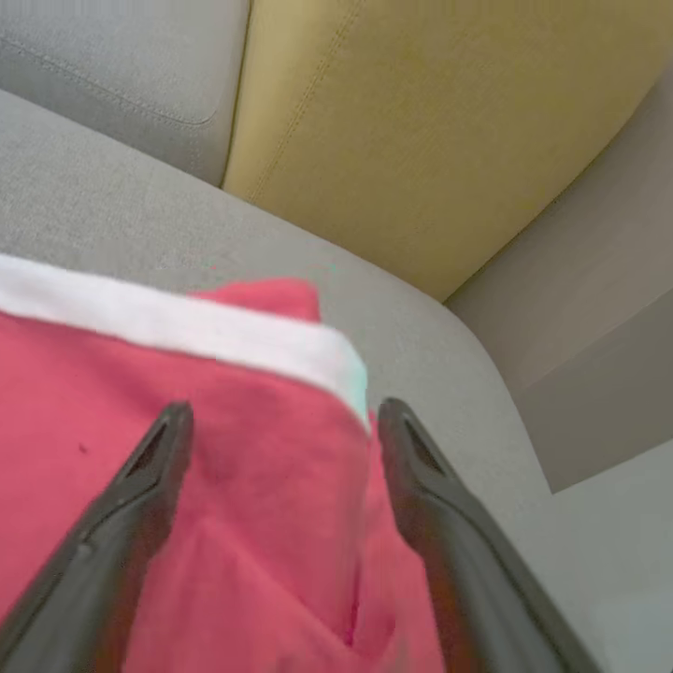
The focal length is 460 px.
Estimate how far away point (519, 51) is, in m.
0.363
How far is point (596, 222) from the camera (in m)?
0.425
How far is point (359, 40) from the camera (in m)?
0.371
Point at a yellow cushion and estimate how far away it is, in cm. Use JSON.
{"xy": [431, 110], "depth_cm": 39.5}
